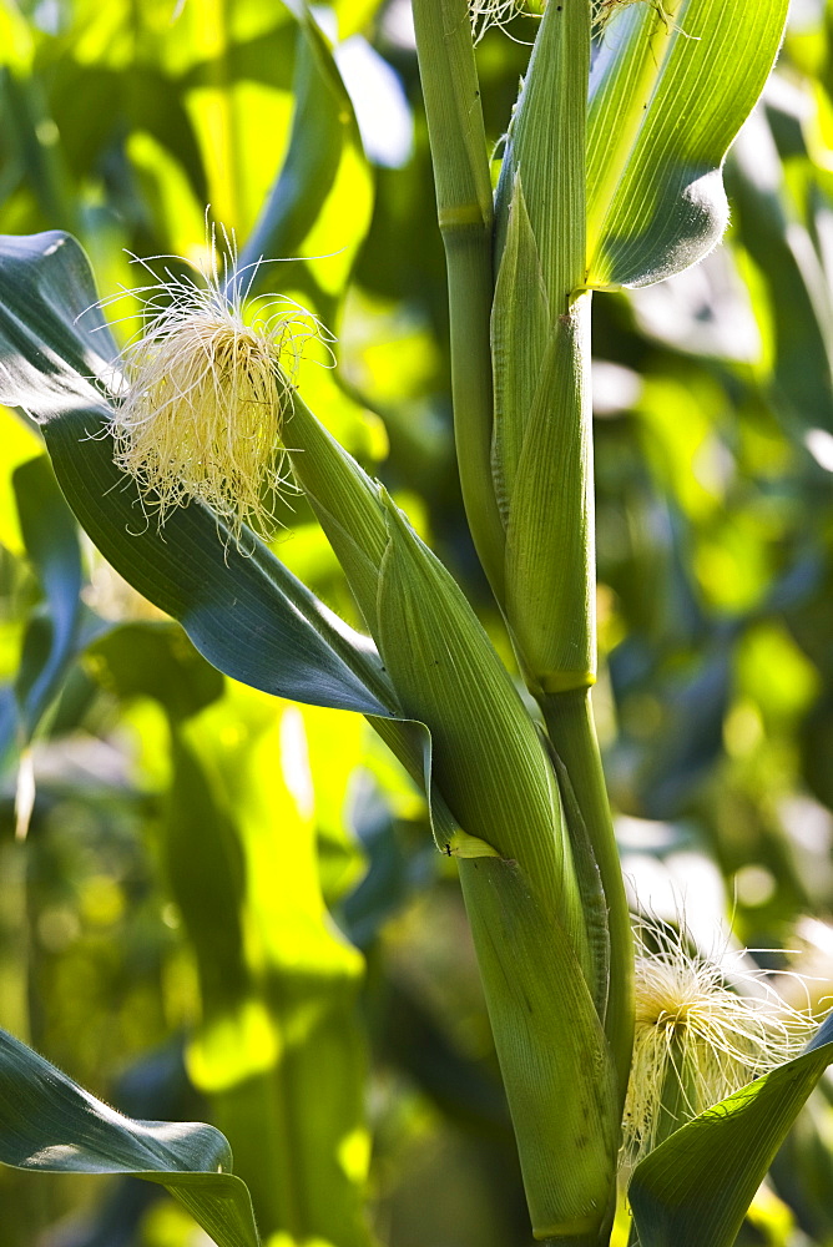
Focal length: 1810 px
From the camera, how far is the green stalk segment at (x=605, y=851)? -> About 57.0 centimetres
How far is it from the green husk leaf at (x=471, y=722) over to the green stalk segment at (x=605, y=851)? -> About 6.5 centimetres
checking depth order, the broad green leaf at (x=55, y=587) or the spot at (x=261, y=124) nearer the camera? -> The broad green leaf at (x=55, y=587)
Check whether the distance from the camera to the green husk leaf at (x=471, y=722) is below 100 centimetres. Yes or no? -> Yes
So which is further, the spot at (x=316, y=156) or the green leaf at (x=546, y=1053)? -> The spot at (x=316, y=156)
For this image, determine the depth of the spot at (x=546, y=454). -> About 54.4 centimetres
